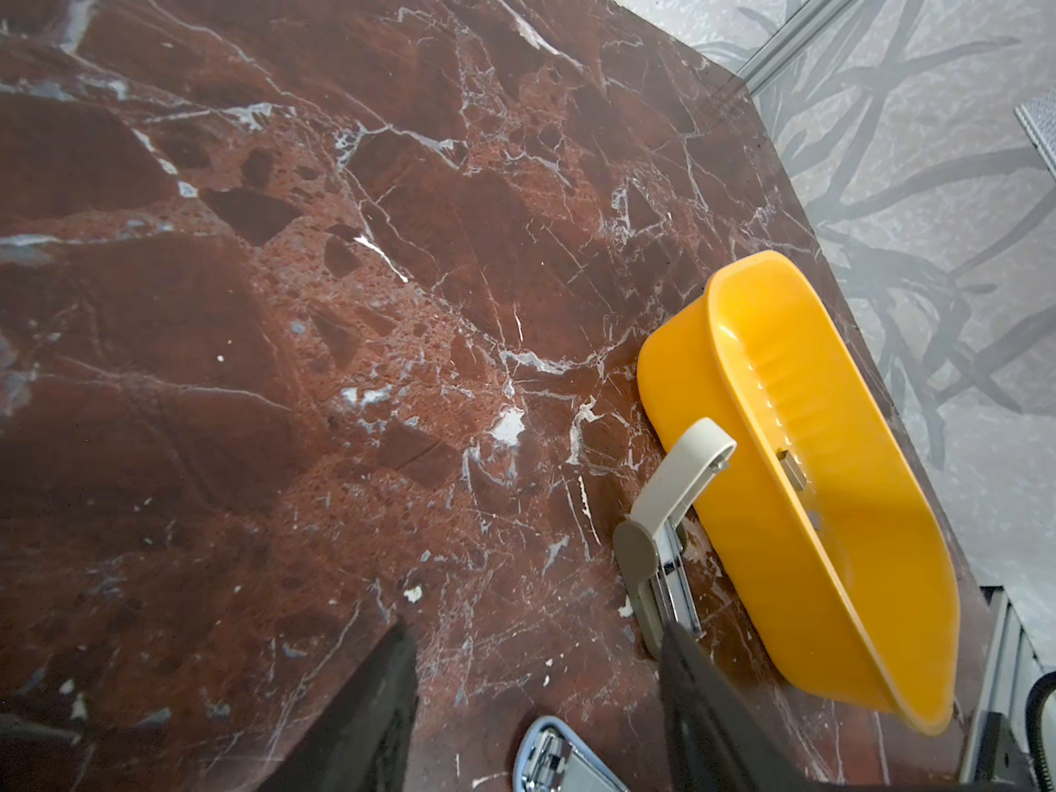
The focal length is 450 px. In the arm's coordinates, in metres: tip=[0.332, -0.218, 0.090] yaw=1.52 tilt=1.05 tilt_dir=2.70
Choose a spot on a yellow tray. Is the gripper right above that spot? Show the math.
Yellow tray: pixel (757, 331)
Where the gripper would land: (402, 644)
Offset right in the picture ≈ 0.242 m
Offset up in the picture ≈ 0.196 m
Picture right, in the arm's axes = (cos(yaw), sin(yaw)) = (cos(1.52), sin(1.52)) = (0.051, 0.999)
Picture up, in the arm's axes = (-sin(yaw), cos(yaw)) = (-0.999, 0.051)
Move = offset right × picture right + offset up × picture up = 0.242 × (0.051, 0.999) + 0.196 × (-0.999, 0.051) = (-0.183, 0.252) m
Target = tip + move = (0.332, -0.218) + (-0.183, 0.252) = (0.149, 0.034) m
Distance to move = √((-0.183)² + 0.252²) = 0.311 m
Lined up (within 0.02 m)? 0.311 ≥ 0.02, so no
